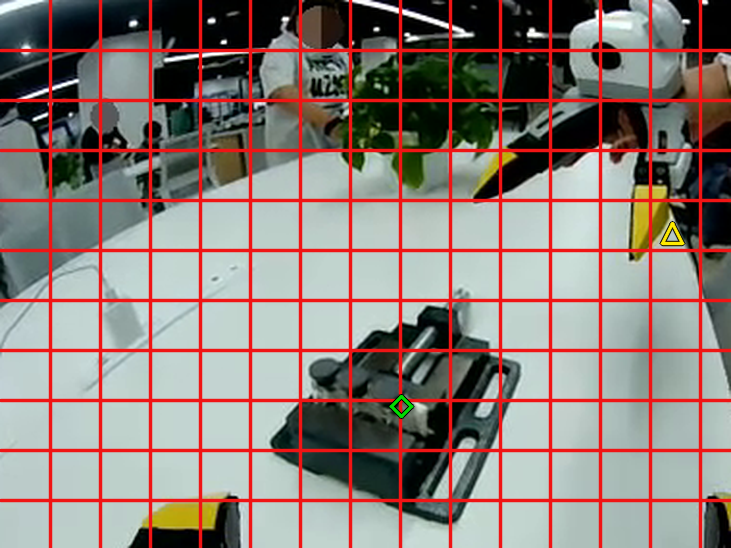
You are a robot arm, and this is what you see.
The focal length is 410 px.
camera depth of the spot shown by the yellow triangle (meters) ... 0.595
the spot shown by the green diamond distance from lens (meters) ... 0.218
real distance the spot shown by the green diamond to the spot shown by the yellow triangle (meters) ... 0.677
